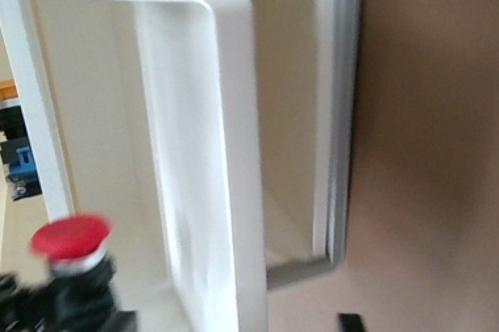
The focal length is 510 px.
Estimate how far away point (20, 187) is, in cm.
33.0
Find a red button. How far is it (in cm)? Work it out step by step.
Pixel: (66, 240)
Edge pixels: (32, 249), (109, 227)
Span in pixels = sqrt((109 - 32)^2 + (249 - 227)^2) = 80 px
Real span ≈ 4.0 cm
Depth = focal length * real span / span in pixels = 510 * 4.0 / 80 = 25.5 cm
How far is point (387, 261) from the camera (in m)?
0.38
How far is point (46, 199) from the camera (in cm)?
31.7
